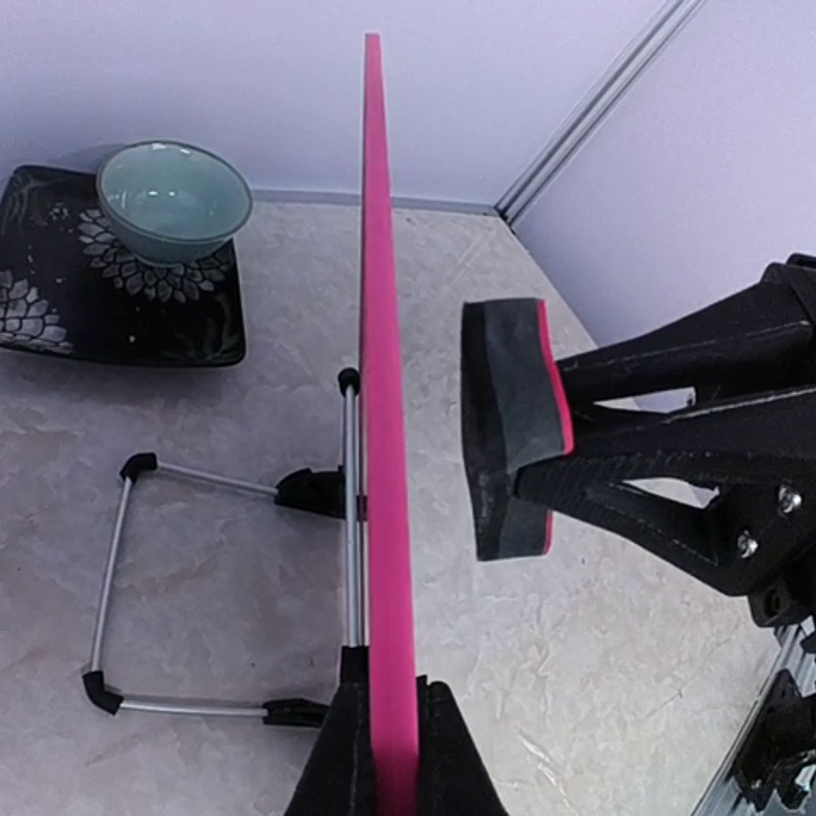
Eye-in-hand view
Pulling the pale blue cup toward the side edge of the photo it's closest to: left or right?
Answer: left
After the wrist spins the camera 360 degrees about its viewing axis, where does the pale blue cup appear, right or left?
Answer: left
